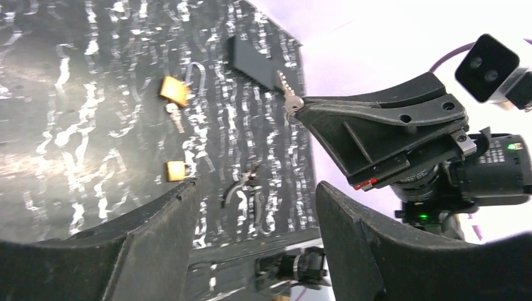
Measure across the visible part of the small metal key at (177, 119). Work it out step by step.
Physical size: about 5.9 cm
Endpoints: (169, 103), (184, 130)
Size in pixels = sqrt((184 - 169)^2 + (130 - 103)^2) = 31 px
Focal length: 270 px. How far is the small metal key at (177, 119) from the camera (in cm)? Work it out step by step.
Depth = focal length * physical size / size in pixels = 270 * 5.9 / 31 = 51.4 cm
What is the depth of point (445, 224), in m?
0.30
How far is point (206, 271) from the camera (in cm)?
53.7
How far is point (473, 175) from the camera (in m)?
0.25
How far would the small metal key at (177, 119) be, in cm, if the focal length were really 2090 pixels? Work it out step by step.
Depth = focal length * physical size / size in pixels = 2090 * 5.9 / 31 = 397.8 cm
